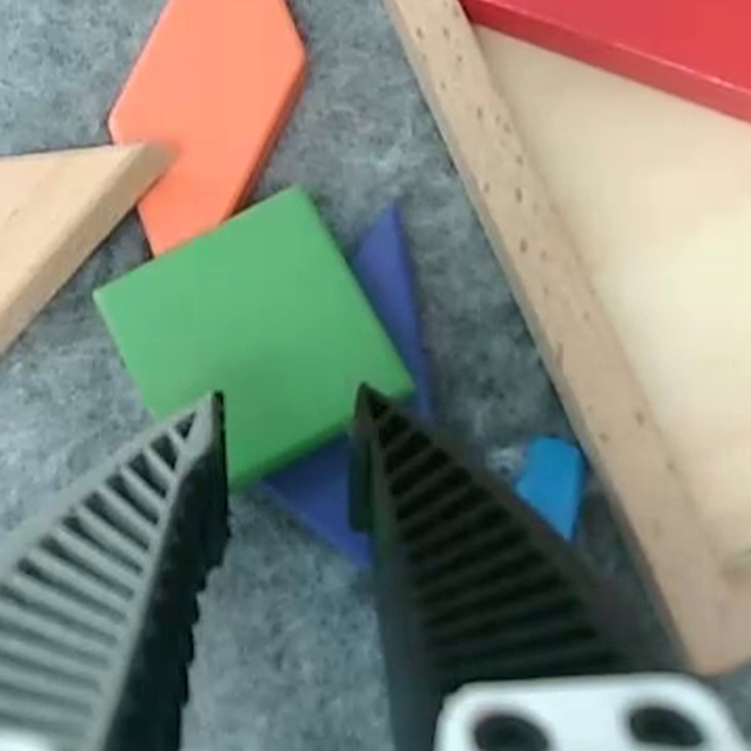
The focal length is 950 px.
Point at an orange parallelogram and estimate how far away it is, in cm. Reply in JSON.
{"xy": [215, 76], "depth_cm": 15.7}
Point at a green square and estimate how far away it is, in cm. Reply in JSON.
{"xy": [245, 329], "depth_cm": 13.7}
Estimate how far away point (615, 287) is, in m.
0.15
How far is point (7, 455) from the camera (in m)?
0.15
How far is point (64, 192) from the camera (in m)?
0.15
